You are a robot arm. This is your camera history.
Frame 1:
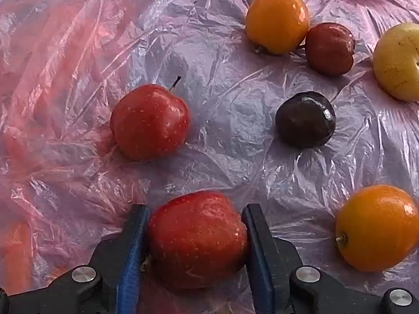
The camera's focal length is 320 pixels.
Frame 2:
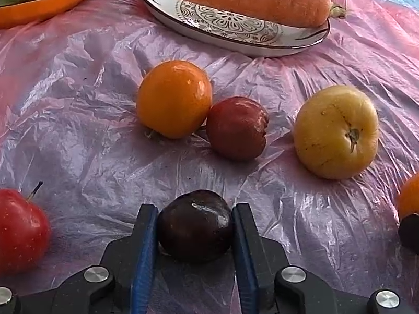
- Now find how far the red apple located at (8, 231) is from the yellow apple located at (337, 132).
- roughly 6.0 in
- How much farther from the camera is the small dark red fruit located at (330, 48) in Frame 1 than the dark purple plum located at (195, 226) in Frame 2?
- 2.6 in
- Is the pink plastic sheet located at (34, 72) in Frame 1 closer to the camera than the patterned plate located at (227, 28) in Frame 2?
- yes
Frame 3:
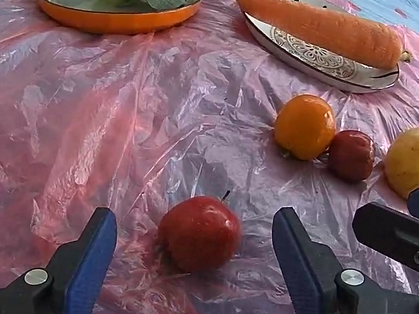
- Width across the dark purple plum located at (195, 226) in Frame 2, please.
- roughly 1.1 in
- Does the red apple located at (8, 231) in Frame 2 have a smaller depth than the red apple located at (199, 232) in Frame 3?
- yes
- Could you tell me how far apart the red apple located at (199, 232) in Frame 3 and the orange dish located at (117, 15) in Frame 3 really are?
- roughly 7.4 in
